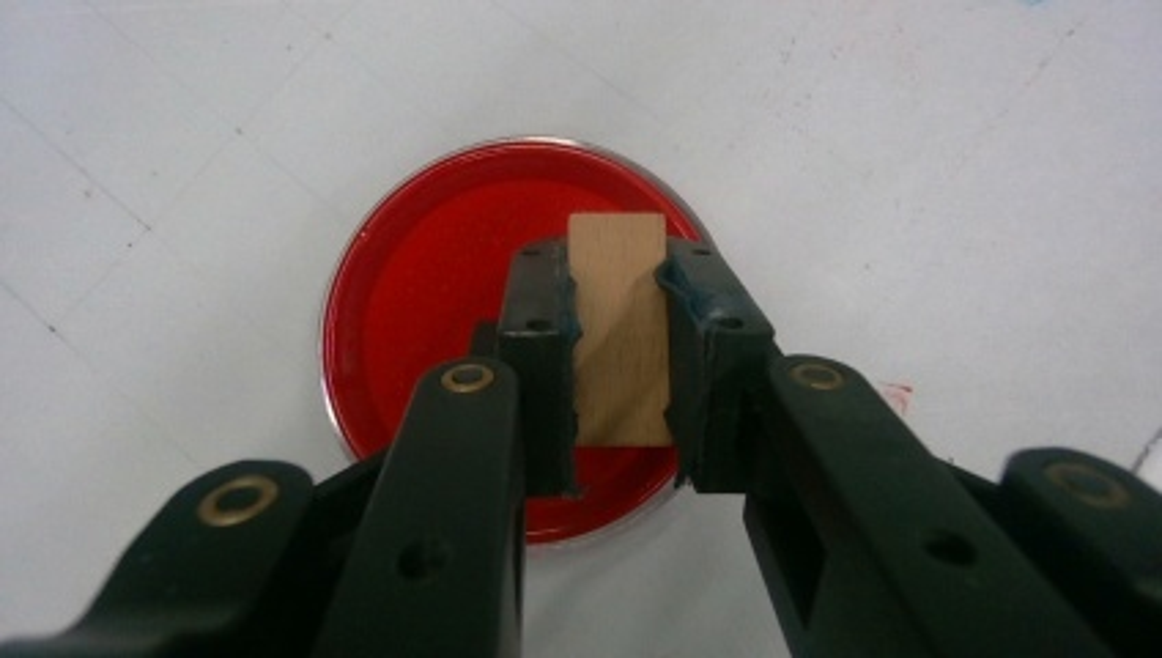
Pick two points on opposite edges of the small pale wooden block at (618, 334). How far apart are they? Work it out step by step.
Physical size ~ 3.8 cm
Endpoints: (615, 214), (621, 444)
Size in pixels = sqrt((621 - 615)**2 + (444 - 214)**2) = 230 px
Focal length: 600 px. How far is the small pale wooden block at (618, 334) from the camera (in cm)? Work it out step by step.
Depth = focal length * physical size / size in pixels = 600 * 3.8 / 230 = 9.9 cm
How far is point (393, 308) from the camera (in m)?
0.114
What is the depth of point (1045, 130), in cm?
12.6
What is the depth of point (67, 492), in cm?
12.5
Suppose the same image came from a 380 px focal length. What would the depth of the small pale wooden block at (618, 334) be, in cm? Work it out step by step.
Depth = focal length * physical size / size in pixels = 380 * 3.8 / 230 = 6.3 cm
